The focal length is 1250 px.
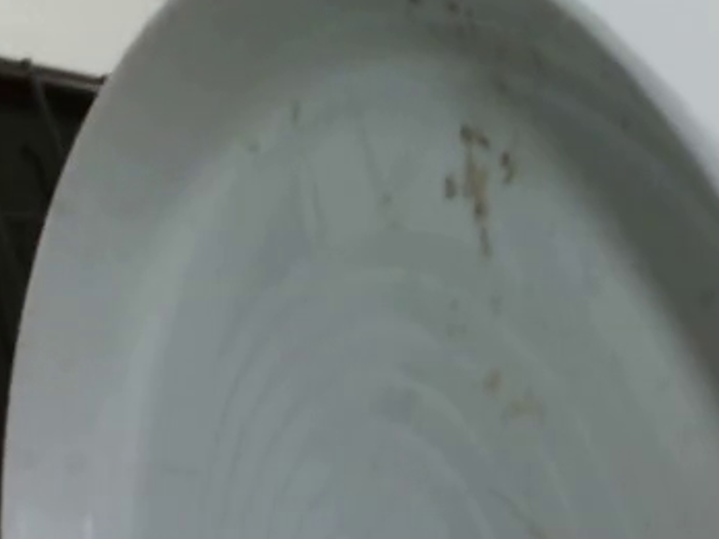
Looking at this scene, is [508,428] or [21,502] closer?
[508,428]

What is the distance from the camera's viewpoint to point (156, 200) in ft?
0.722

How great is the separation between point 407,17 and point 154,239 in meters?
0.071

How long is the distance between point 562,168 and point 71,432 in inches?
4.62

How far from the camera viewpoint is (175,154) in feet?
0.701

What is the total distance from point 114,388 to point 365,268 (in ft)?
0.228

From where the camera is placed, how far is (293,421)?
0.659 feet

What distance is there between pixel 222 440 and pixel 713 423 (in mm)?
94

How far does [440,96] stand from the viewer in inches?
7.01

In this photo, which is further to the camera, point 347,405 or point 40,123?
point 40,123

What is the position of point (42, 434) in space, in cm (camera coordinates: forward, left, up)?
(23.9, 6.0, -3.1)

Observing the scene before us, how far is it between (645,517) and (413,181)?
6.0 centimetres

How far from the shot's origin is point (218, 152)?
211mm

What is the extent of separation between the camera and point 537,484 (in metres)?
0.164

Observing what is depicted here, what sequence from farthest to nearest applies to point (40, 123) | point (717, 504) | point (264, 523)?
point (40, 123) > point (264, 523) > point (717, 504)

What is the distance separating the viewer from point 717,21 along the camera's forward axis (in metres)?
0.413

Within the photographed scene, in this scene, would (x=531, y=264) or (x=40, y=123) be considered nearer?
(x=531, y=264)

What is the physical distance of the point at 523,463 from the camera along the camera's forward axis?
0.167 metres

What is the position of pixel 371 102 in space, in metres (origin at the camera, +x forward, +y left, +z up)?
(0.186, -0.002, 0.024)

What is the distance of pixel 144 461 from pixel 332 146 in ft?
0.250

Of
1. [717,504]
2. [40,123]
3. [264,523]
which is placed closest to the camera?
[717,504]

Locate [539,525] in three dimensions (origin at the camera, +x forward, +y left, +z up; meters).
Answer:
(0.163, -0.024, -0.034)

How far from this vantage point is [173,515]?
8.86 inches
